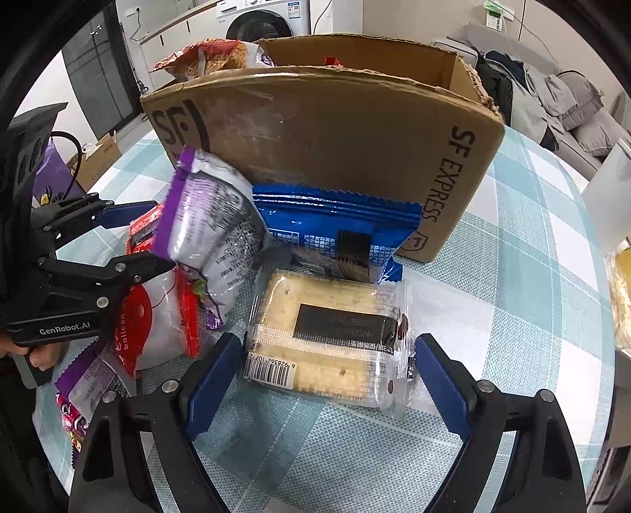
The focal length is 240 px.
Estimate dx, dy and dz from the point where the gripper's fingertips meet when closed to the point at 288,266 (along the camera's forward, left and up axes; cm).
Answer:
(1.1, 2.3, 4.1)

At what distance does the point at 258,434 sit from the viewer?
3.81 inches

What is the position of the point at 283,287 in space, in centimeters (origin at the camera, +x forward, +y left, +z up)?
(11.8, 2.1, -0.7)

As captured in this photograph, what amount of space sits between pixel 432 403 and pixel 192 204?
0.142 m

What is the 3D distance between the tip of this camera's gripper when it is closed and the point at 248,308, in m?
0.048

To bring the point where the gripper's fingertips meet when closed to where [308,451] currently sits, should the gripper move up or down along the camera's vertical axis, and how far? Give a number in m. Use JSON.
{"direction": "down", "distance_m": 0.048}

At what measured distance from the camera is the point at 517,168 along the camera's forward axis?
0.645ft

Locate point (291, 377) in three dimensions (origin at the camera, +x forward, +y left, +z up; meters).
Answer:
(0.100, 0.016, -0.046)

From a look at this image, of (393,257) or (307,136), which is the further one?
(393,257)

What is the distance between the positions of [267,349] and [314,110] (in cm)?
10.2

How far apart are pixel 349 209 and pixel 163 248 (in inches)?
2.76

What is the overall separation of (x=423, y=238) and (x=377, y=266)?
0.109ft

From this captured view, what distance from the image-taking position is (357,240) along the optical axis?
8.9 centimetres

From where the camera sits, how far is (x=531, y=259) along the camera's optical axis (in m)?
0.139

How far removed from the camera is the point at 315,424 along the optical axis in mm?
100

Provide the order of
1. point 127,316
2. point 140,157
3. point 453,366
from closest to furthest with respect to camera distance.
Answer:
point 453,366
point 127,316
point 140,157

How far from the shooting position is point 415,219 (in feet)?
0.260

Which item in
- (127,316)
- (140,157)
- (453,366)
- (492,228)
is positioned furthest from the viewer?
(140,157)

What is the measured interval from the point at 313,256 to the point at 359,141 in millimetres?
52

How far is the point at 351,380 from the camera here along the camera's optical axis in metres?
0.099

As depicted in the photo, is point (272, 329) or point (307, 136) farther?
point (272, 329)

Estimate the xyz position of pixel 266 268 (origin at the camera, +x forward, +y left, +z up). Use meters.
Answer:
(0.141, 0.035, 0.003)

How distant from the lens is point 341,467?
8.8cm

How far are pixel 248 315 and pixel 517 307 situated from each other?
0.169 metres

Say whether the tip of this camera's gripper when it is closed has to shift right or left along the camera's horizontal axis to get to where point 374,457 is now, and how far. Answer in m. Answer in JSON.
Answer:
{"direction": "right", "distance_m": 0.022}

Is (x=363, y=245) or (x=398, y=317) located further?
(x=398, y=317)

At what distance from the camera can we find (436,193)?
0.086 meters
